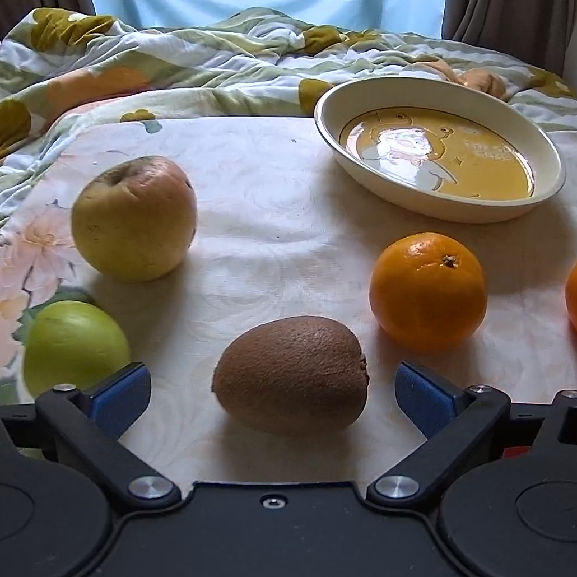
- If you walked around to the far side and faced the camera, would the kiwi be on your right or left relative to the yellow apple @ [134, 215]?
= left
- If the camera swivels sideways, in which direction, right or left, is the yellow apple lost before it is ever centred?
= right
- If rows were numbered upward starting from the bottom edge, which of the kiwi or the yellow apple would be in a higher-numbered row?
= the yellow apple
